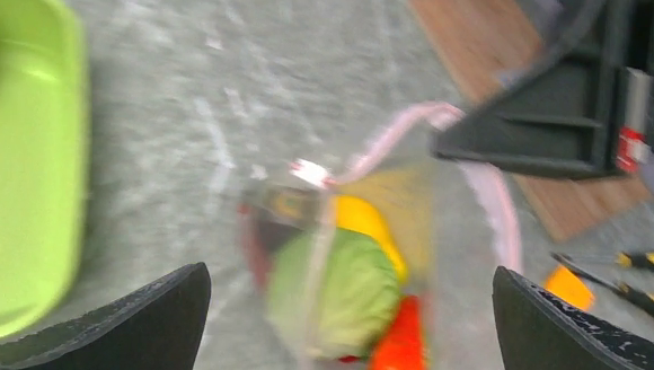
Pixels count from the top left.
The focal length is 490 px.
estimated depth of the surface at 268,5 (m)	0.70
distance from the surface at 268,5 to the surface at 270,106 (m)	0.17
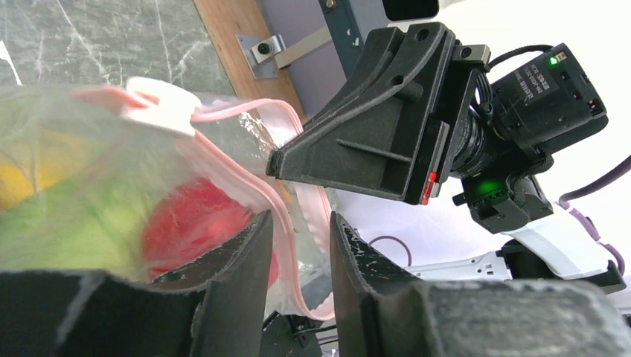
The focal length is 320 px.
estimated depth of the surface at 260,203 (m)	0.15
distance from the surface at 606,250 to the surface at 267,333 (m)	0.47
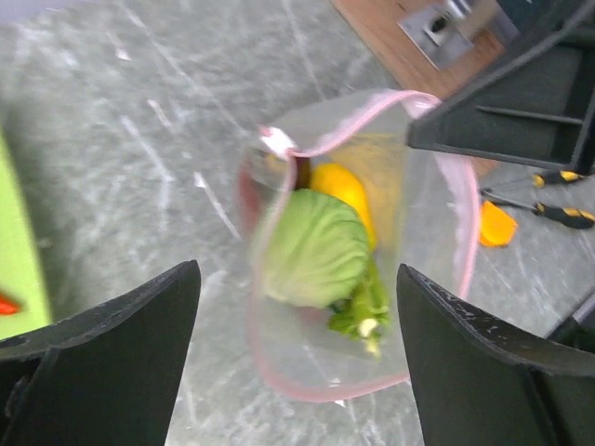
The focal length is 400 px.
estimated depth of the surface at 402,54 (m)	0.61
distance from the surface at 402,54 to the surface at 465,52 (m)	0.12
